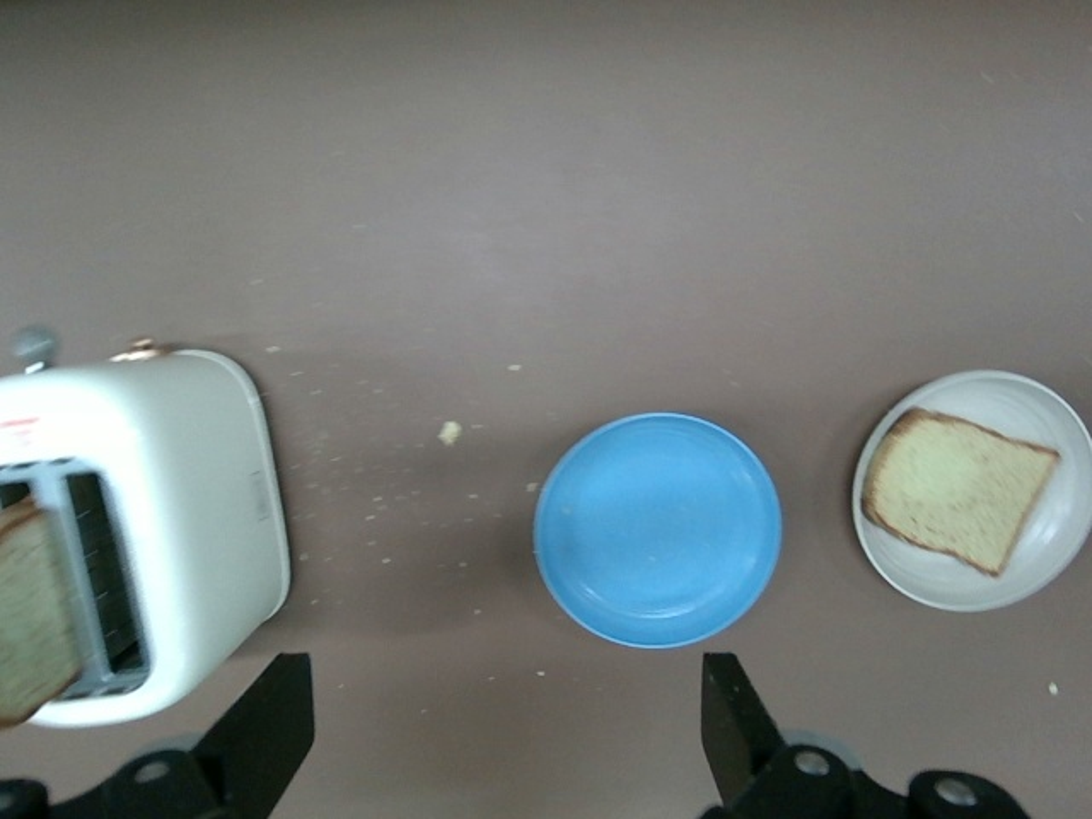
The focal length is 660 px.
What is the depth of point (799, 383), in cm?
54.0
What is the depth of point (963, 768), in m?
0.592
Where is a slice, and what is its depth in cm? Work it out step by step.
Location: (954, 488)
Edges: (929, 548), (979, 425)
Span in the image = √((979 − 929)² + (548 − 425)²) = 133 px
Physical span ≈ 10.7 cm
Distance = focal length × physical span / span in the image = 660 × 10.7 / 133 = 53.1 cm
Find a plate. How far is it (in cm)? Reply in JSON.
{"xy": [1028, 572], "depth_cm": 54.6}
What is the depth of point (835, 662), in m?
0.577
